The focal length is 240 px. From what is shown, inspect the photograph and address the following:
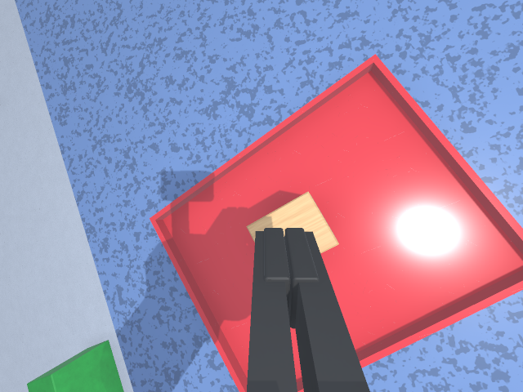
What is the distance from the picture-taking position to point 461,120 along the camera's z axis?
0.212 meters

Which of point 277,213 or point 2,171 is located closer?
point 277,213

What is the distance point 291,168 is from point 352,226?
0.263ft

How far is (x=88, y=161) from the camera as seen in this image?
31.1 centimetres

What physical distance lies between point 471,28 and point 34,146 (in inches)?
83.62

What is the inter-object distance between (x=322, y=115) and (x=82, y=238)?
5.378ft

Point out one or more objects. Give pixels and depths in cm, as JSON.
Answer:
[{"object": "tray", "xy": [378, 213], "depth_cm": 22.1}, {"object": "block", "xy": [298, 218], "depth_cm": 17.3}]

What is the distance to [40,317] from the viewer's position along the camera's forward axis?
144.8 centimetres

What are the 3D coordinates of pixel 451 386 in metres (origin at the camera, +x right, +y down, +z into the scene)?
(0.160, 0.160, 0.203)

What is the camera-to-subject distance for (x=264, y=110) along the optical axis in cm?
25.7

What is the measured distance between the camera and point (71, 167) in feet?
1.039

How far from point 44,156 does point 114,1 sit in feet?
5.511

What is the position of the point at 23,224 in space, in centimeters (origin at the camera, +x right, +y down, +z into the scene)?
(-151.0, 17.9, 152.7)

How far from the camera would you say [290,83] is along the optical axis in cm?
25.2

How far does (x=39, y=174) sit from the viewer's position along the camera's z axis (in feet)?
4.981

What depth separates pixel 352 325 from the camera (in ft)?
0.725

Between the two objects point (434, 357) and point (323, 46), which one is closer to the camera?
point (434, 357)

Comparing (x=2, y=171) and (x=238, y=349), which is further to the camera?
(x=2, y=171)
